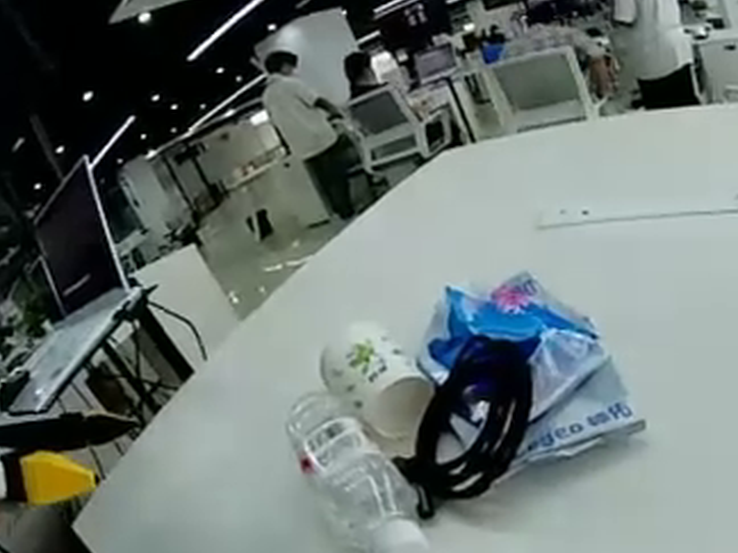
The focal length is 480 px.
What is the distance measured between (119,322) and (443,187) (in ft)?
2.074

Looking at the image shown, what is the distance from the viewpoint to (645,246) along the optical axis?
42.8 cm

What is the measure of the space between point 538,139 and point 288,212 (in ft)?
13.369

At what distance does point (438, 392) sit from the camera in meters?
0.337

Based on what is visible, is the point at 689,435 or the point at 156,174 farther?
the point at 156,174

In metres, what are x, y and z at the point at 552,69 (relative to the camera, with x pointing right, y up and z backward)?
(0.774, 0.988, -1.960)

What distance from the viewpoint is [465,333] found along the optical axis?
0.359 metres

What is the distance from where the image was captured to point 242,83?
5425 millimetres

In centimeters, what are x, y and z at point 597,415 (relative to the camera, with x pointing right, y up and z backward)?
(13.7, -8.2, -25.8)

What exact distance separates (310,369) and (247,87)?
5.684 metres

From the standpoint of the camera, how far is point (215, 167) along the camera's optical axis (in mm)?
5372

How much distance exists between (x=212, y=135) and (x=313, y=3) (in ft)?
6.419

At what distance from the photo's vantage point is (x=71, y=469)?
212 millimetres

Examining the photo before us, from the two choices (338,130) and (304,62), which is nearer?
(338,130)

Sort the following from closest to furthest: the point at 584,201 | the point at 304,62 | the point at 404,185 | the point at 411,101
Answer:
the point at 584,201 < the point at 404,185 < the point at 411,101 < the point at 304,62

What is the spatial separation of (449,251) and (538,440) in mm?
387

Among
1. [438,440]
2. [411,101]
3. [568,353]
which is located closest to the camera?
[568,353]

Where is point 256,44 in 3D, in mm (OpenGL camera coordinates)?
(-1453, 2837, -5271)

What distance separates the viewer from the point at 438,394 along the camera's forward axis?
1.100ft

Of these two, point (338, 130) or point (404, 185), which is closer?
point (404, 185)

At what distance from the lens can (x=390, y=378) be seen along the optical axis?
0.334 m

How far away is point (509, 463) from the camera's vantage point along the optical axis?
247 mm

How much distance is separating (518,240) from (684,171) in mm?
268
